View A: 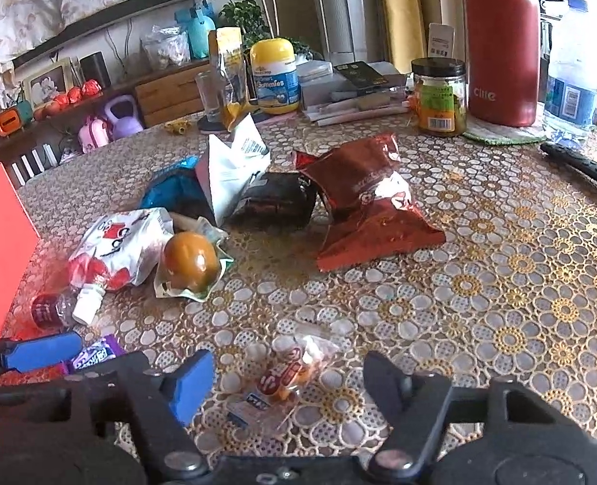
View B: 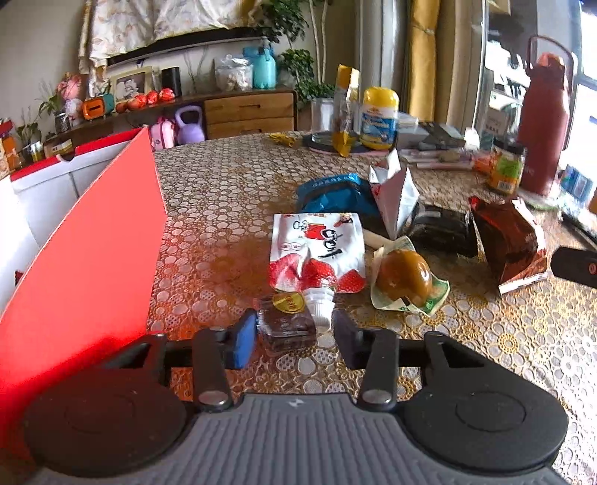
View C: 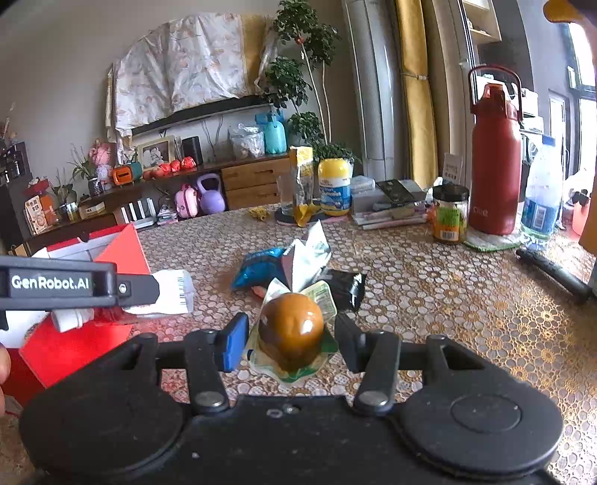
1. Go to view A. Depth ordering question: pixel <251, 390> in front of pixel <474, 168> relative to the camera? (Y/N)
Y.
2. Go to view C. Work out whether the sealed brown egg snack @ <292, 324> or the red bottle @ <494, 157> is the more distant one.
red bottle
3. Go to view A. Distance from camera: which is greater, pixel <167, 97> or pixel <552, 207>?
pixel <167, 97>
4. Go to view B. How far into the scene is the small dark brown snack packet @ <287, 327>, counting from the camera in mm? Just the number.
137
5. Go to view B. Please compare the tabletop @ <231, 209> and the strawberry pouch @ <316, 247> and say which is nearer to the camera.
strawberry pouch
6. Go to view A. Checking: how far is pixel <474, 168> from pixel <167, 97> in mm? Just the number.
1434
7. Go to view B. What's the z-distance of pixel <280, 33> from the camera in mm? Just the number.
1231
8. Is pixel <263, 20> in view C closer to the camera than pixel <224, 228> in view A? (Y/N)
N.
